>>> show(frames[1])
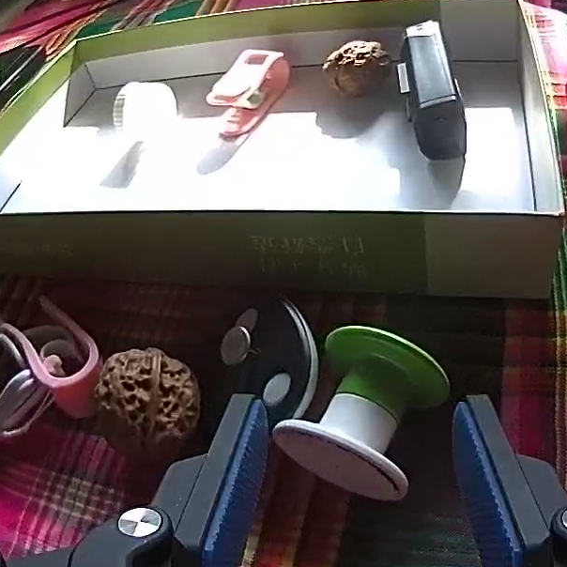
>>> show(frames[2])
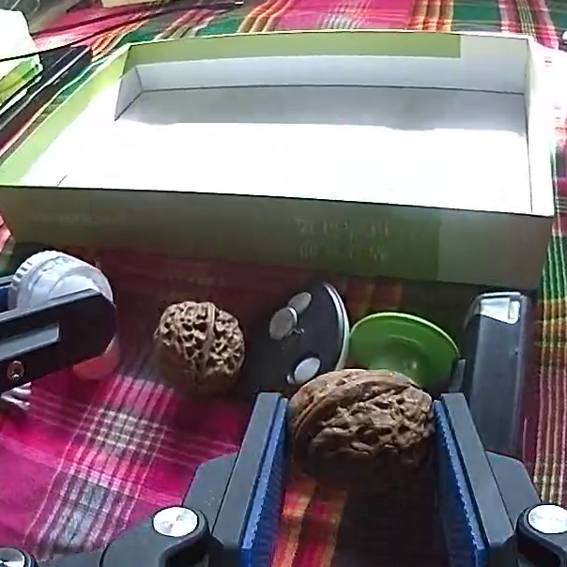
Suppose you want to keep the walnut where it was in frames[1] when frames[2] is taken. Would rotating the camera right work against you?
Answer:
no
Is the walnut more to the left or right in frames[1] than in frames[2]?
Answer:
left
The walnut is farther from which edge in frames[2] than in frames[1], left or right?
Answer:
left
